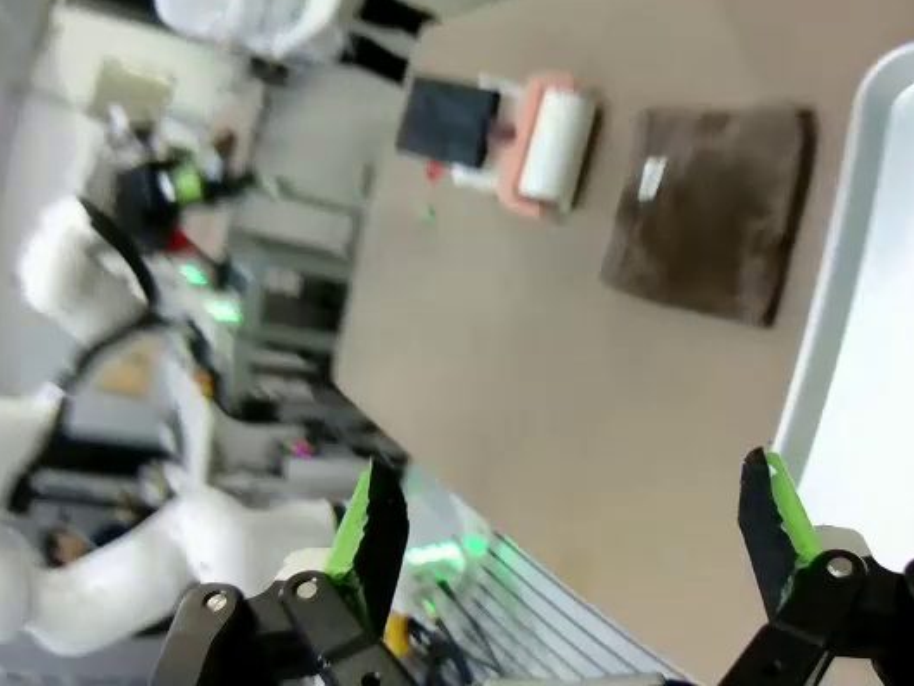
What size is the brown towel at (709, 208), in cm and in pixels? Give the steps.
Actual span ≈ 15.4 cm
Edge pixels: (685, 307), (734, 112)
Span in pixels = sqrt((734 - 685)^2 + (307 - 112)^2) = 201 px
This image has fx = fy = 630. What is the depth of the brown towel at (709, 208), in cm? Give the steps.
Depth = focal length * actual span / span in pixels = 630 * 15.4 / 201 = 48.3 cm
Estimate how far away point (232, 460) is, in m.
2.15
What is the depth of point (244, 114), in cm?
204.1
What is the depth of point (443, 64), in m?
0.87
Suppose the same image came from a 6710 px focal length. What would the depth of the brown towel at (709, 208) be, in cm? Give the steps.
Depth = focal length * actual span / span in pixels = 6710 * 15.4 / 201 = 514.1 cm
